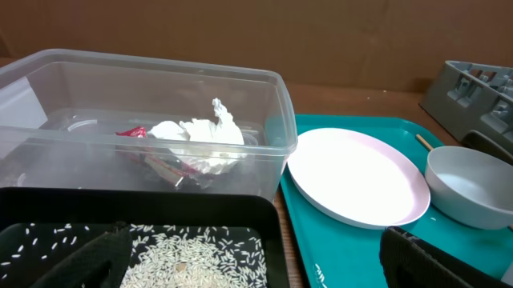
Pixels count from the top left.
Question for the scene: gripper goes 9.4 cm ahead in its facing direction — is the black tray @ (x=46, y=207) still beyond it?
Yes
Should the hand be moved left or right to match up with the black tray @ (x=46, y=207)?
Left
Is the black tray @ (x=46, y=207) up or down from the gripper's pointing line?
Down
